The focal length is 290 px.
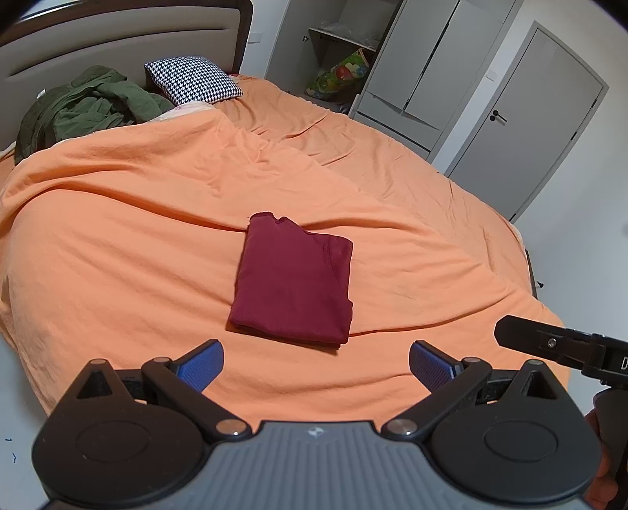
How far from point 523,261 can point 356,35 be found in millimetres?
2735

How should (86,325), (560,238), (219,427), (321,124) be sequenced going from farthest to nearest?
(560,238), (321,124), (86,325), (219,427)

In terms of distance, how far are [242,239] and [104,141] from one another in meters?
0.376

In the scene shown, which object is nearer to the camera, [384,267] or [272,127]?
[384,267]

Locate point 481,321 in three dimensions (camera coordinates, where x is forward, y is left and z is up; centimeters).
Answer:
(68.7, -43.1, -11.8)

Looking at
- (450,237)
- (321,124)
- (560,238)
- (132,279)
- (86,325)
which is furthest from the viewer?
(560,238)

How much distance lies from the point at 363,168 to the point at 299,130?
0.367 meters

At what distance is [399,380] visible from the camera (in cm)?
52.2

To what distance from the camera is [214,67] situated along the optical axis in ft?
4.014

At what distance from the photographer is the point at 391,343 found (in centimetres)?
56.9

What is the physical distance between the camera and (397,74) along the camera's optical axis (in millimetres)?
2098

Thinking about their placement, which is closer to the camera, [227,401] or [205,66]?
[227,401]

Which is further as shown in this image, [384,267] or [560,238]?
[560,238]

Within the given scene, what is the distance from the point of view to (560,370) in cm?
66.0

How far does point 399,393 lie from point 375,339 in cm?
11.9

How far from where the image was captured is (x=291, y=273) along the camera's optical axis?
54.4cm

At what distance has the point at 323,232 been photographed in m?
0.689

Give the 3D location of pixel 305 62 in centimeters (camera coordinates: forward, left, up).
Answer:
(258.4, 15.9, 236.3)

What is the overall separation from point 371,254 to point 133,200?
0.540 metres

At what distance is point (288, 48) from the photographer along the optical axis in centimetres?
222.0

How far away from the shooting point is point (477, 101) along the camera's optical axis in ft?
6.510

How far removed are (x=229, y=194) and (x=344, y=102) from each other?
2.880 metres

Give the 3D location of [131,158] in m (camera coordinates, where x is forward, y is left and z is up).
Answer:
(0.503, 0.411, 0.259)
